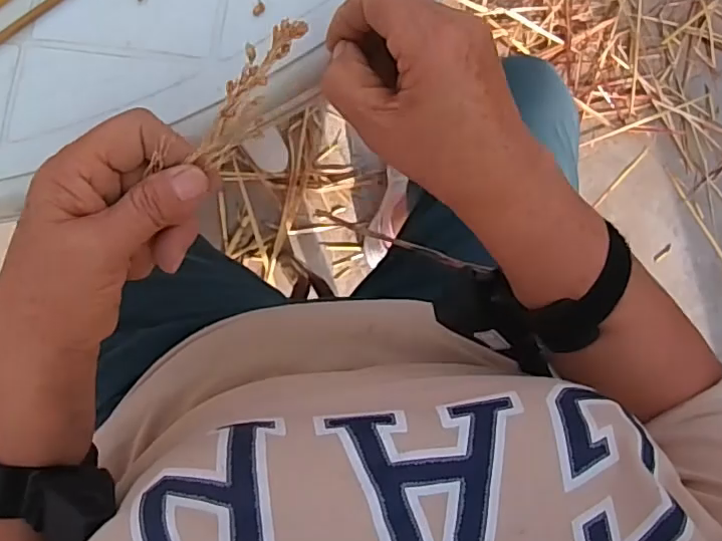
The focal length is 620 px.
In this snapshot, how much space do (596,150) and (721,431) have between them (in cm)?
89.5

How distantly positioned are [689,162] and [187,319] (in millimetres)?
1074

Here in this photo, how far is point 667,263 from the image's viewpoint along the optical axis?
1121mm

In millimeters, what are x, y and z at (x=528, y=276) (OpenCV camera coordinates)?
(80, 5, 288)

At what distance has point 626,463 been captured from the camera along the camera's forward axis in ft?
0.749

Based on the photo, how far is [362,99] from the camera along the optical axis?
0.250m

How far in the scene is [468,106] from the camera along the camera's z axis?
23.7cm

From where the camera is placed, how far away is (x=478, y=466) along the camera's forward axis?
0.768ft

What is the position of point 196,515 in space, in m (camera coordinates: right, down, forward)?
(-0.057, 0.094, 0.213)

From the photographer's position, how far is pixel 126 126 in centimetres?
23.0

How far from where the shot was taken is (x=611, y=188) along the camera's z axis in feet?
3.610

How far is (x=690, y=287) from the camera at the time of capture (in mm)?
1132

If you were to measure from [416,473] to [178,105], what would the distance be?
0.651 ft

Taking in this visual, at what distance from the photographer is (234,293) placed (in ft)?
1.568

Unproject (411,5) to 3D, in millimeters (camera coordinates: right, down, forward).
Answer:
(23, -107, 236)
